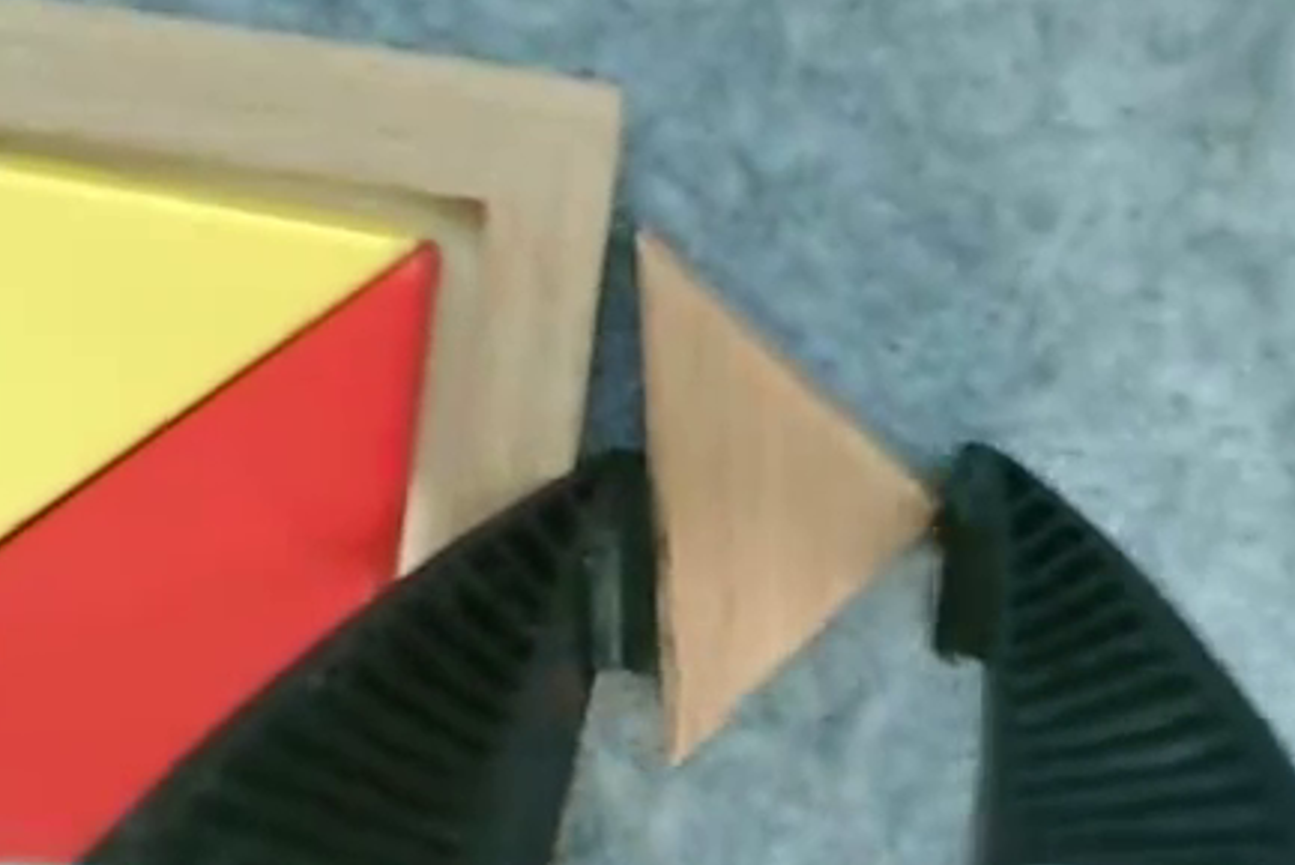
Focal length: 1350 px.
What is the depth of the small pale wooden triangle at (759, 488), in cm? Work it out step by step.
True span ~ 2.3 cm
Edges: (656, 495), (918, 479)
Span in pixels = sqrt((918 - 656)**2 + (495 - 479)**2) = 262 px
Depth = focal length * true span / span in pixels = 1350 * 2.3 / 262 = 11.9 cm
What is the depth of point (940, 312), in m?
0.119
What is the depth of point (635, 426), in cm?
11.8
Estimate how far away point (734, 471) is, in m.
0.115
